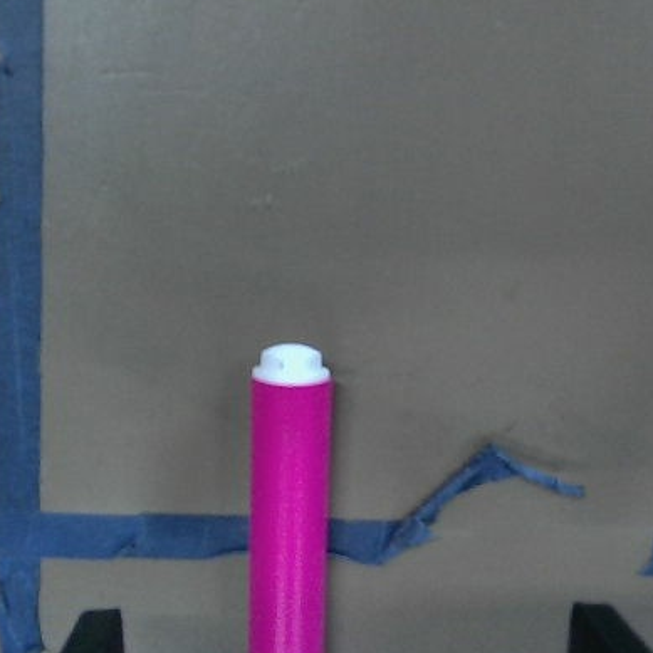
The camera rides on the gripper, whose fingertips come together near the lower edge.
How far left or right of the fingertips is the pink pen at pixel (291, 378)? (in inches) The arm's lateral step to align the jaws with the pink pen at pixel (291, 378) is 0.4 in to the left.
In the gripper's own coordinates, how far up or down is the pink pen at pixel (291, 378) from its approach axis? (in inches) In the tool frame, the pink pen at pixel (291, 378)'s up/down displacement from the approach line is 2.1 in up.
